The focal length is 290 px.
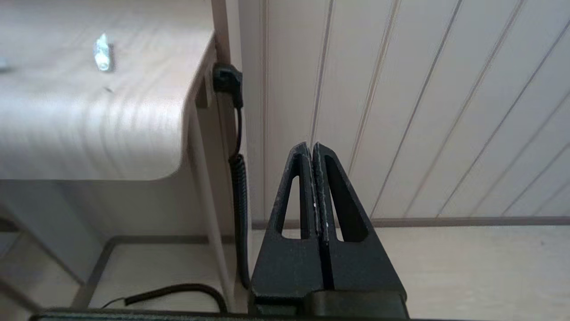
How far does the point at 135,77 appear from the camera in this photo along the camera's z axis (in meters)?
0.28

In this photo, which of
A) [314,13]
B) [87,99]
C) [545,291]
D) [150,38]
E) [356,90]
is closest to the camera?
[87,99]

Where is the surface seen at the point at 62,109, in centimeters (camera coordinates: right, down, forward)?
(-19.0, -4.3, 24.2)

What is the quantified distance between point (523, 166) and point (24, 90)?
1142 millimetres

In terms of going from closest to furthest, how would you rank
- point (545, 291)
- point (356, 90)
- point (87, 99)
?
point (87, 99) → point (356, 90) → point (545, 291)

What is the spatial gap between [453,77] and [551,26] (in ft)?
0.62

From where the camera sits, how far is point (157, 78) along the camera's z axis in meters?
0.28

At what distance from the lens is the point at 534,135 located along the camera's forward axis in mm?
781

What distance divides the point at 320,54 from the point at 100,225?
88.4 centimetres

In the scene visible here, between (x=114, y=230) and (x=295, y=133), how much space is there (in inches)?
28.36

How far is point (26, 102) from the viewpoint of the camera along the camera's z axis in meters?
0.24

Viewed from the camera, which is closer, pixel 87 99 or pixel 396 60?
pixel 87 99

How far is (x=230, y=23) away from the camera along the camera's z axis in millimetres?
384

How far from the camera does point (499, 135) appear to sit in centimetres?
77.5

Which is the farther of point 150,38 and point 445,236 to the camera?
point 445,236

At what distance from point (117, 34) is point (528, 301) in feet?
4.17

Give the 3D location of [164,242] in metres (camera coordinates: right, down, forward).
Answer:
(-0.424, 0.288, 1.004)

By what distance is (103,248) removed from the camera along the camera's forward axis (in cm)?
97.4

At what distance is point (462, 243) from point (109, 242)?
1254 mm

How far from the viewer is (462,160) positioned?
2.753 ft

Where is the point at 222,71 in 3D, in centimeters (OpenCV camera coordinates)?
(-7.8, -11.0, 35.5)

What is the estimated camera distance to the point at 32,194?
2.274ft

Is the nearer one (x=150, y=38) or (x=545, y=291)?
(x=150, y=38)
